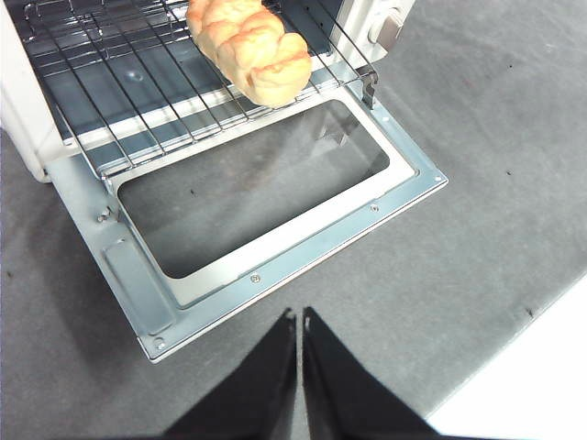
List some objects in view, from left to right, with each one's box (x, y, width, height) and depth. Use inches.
- white toaster oven: [2, 0, 446, 362]; 14.3 in
- metal wire rack: [21, 0, 353, 180]; 14.6 in
- braided bread loaf: [186, 0, 126, 107]; 11.7 in

